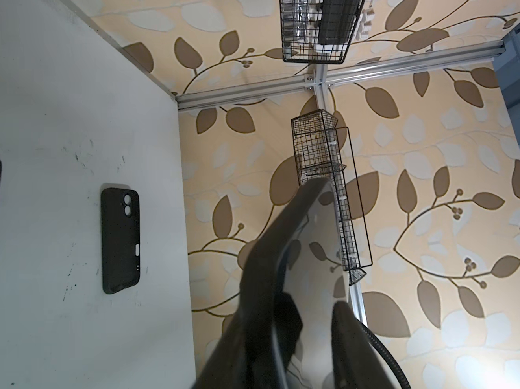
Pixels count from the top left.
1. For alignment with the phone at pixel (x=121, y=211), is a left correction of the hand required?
Yes.
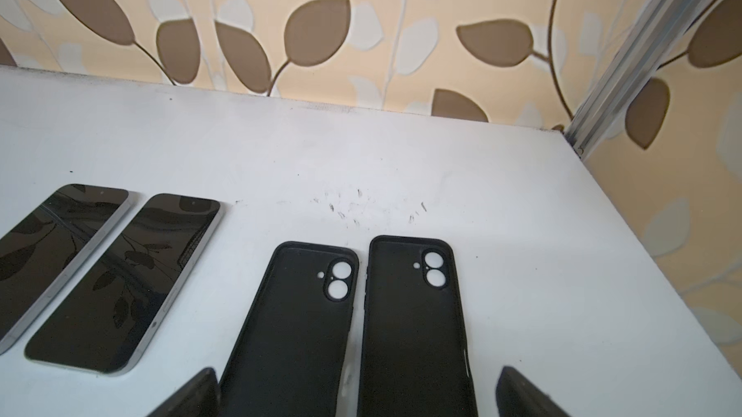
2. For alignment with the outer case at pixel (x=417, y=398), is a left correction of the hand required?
No.
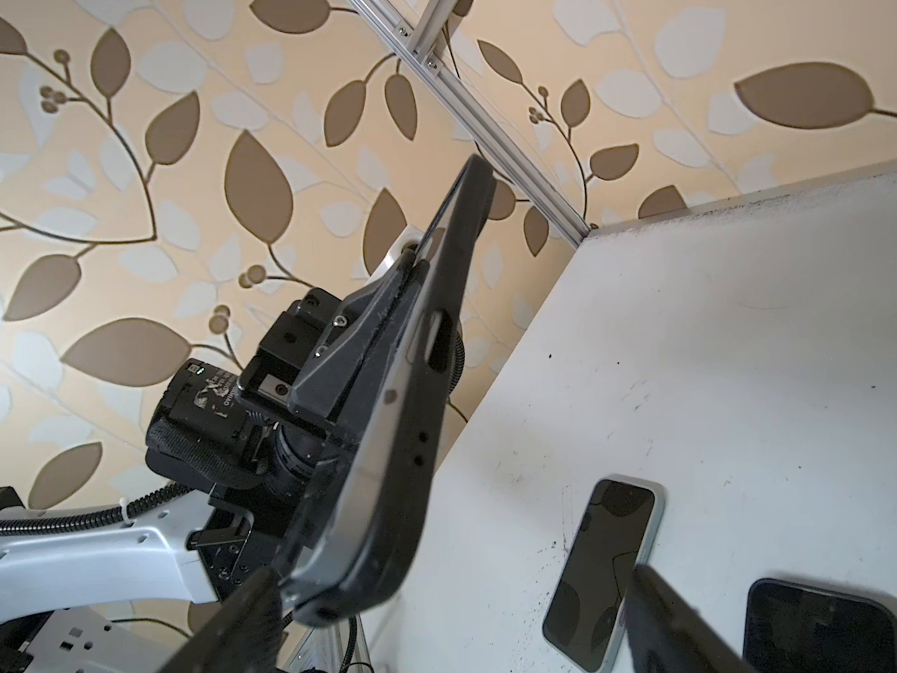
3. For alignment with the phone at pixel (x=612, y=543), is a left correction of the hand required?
No.
